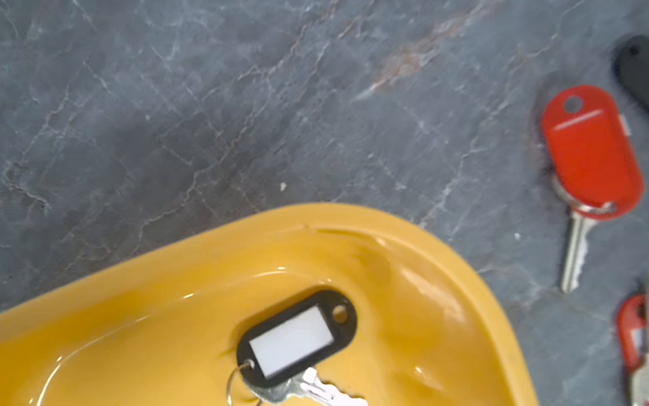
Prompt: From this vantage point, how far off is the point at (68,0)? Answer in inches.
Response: around 5.5 inches

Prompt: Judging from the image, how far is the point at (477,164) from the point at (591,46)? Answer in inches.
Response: around 2.6 inches

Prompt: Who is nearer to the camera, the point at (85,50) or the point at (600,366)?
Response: the point at (85,50)

